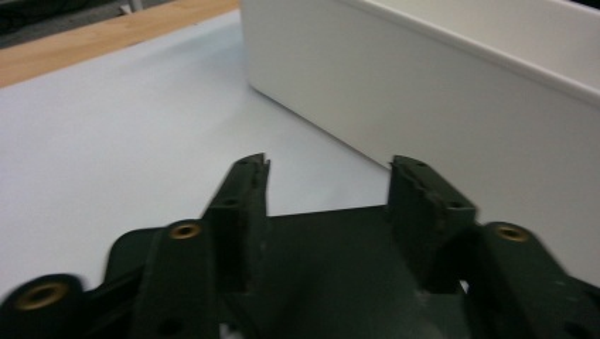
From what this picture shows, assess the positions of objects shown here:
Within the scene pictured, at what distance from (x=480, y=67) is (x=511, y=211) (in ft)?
0.26

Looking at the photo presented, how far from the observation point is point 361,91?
0.17 meters

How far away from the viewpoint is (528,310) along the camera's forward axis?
5.1 cm

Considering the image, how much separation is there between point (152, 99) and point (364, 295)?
0.640ft

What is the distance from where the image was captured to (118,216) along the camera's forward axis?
0.532 feet

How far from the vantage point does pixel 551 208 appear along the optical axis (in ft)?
0.47

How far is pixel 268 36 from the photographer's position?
192 millimetres

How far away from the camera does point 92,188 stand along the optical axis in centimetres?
17.1

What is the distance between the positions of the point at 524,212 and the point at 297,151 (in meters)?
0.13

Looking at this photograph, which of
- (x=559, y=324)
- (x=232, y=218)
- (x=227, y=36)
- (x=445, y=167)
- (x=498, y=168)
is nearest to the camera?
(x=559, y=324)

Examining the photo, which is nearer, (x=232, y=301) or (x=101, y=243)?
(x=232, y=301)

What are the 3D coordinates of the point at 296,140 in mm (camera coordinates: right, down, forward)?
(-3, -20, 213)

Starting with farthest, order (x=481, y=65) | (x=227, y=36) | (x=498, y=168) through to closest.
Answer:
(x=227, y=36)
(x=498, y=168)
(x=481, y=65)

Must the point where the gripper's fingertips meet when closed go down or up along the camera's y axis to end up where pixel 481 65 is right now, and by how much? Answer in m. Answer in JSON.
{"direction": "up", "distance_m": 0.051}

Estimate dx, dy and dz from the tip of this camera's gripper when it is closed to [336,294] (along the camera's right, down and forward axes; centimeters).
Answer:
(0.7, 4.9, 2.4)

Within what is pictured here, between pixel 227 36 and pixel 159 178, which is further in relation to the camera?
pixel 227 36

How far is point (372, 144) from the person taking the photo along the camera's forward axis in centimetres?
19.3

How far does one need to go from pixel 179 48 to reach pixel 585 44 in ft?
0.95

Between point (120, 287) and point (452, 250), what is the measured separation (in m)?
0.08

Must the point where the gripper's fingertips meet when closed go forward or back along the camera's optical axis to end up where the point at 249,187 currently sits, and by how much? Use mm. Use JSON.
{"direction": "back", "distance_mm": 30}

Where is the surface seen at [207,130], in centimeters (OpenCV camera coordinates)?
(-6.3, -2.7, 21.0)

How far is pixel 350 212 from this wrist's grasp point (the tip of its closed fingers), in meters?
0.06

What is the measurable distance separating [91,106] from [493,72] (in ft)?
0.79

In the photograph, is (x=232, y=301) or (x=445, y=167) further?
(x=445, y=167)

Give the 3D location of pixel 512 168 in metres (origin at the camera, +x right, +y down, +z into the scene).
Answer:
(0.101, -0.001, 0.144)

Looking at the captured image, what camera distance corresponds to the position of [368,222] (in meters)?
0.16

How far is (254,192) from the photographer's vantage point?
3.29 inches
